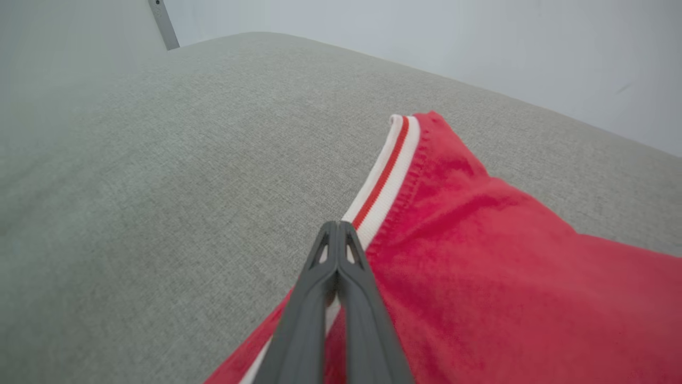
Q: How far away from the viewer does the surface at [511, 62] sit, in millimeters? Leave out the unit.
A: 426
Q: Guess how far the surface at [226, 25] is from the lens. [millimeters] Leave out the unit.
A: 882
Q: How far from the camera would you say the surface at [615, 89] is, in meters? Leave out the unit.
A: 0.358
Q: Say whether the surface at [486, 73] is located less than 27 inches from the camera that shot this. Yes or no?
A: Yes.
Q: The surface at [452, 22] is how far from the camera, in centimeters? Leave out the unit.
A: 44.8
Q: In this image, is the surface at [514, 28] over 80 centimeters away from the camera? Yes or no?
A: No.
